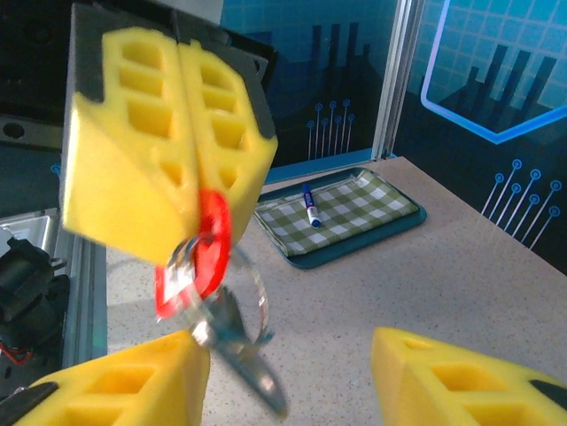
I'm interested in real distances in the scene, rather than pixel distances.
The distance separating the spot at pixel 22,125 and the spot at pixel 136,217 is roughly 8.2 centimetres.
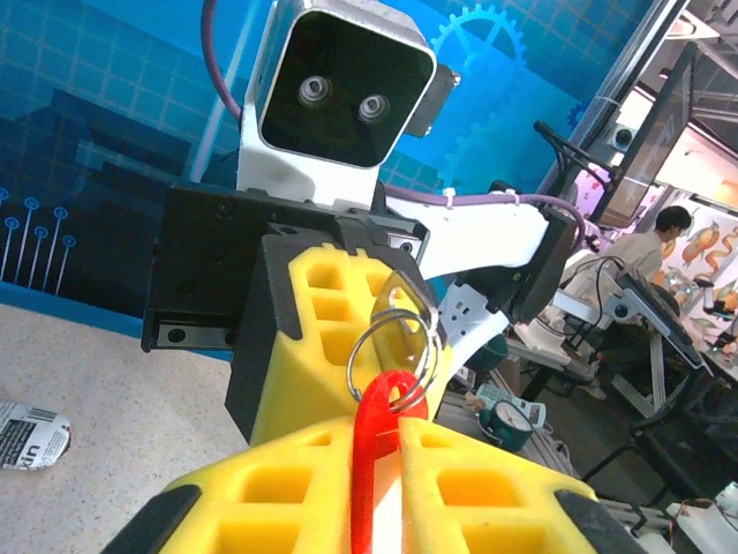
The distance separating the spot at pixel 580,442 and the spot at pixel 588,425 is roughly 31.7 centimetres.
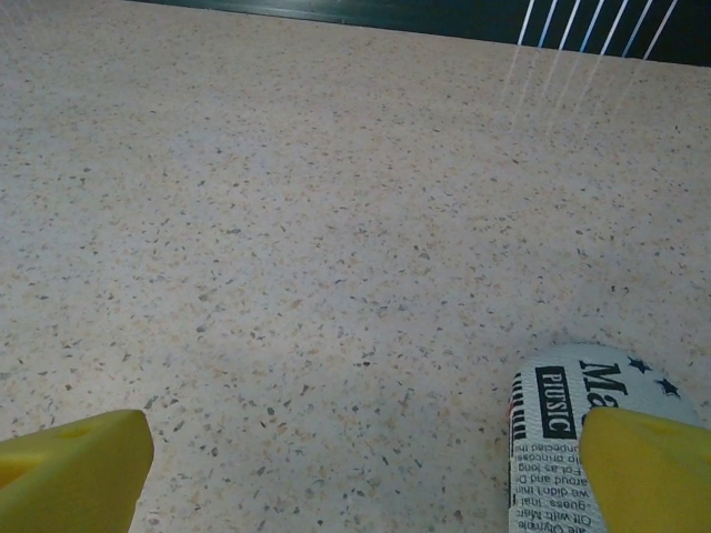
The distance separating the spot at pixel 410,129 and the spot at pixel 71,110 is roughly 23.6 centimetres.
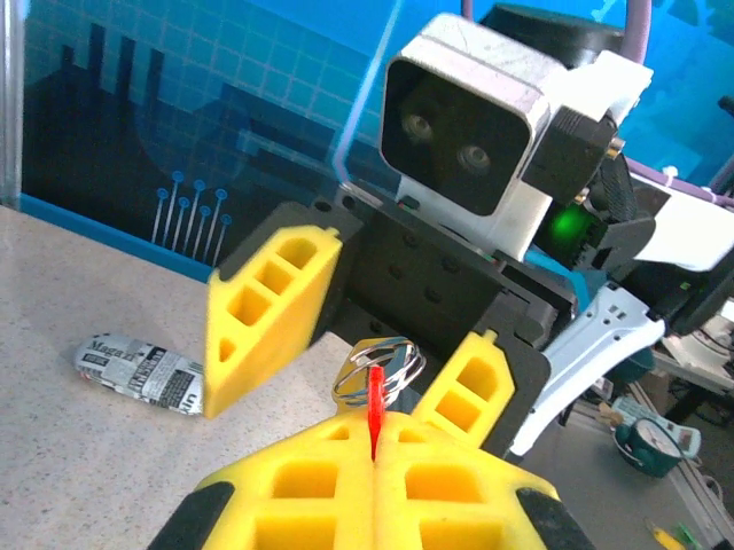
The distance separating the spot at pixel 189,134 and the spot at pixel 608,374 is roughly 91.5 centimetres.
